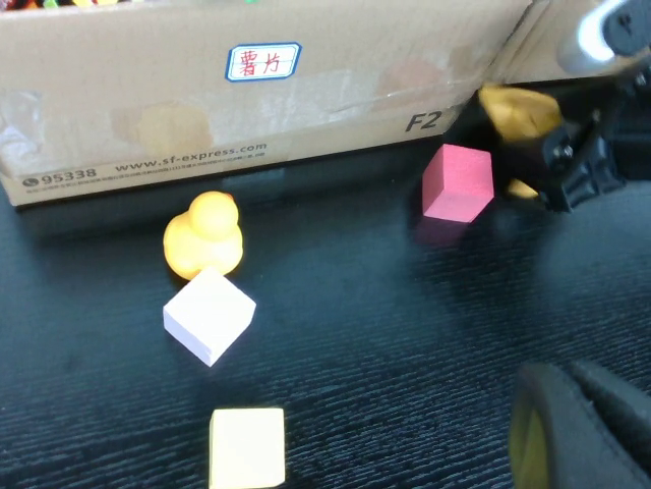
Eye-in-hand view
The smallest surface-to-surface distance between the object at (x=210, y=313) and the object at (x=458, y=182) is 0.15 m.
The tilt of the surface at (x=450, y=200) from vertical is 3°.
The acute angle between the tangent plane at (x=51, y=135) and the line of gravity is 4°.
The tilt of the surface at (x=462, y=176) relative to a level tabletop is 4°.
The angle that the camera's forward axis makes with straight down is 31°.
